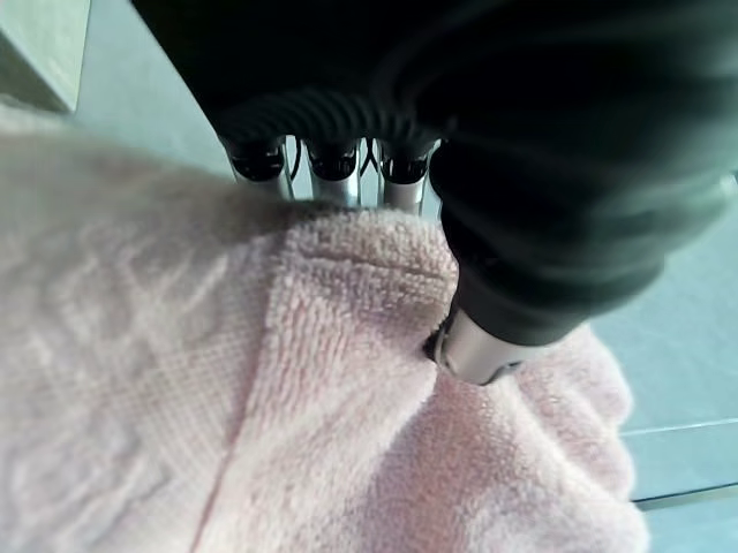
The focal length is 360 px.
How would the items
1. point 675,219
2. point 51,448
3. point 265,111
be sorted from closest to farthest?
point 675,219
point 265,111
point 51,448

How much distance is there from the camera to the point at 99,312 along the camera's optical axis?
13.6cm

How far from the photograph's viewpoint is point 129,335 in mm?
136

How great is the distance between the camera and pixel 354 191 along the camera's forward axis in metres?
0.141

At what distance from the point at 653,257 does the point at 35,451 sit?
18.6 cm

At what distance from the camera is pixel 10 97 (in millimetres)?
160

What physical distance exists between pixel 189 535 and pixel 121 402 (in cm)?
5.3

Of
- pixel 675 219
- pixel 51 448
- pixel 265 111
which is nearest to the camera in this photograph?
pixel 675 219

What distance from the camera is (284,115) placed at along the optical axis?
79 mm

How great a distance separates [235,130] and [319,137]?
2.2 centimetres

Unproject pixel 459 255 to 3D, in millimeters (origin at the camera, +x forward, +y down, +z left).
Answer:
(77, -9, -18)

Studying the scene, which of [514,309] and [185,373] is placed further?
[185,373]

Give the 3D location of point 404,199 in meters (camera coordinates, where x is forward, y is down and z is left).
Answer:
(0.128, -0.035, -0.010)

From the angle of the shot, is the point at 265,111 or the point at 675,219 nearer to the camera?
the point at 675,219

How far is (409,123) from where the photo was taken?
7.4cm

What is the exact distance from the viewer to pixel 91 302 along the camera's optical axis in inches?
5.39

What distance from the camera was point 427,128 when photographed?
65 millimetres

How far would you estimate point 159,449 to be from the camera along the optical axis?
0.130m

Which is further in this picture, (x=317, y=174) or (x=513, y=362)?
(x=317, y=174)

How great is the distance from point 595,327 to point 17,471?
322mm

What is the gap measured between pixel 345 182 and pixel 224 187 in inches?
2.32

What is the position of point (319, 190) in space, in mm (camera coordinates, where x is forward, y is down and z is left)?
(141, -42, 22)
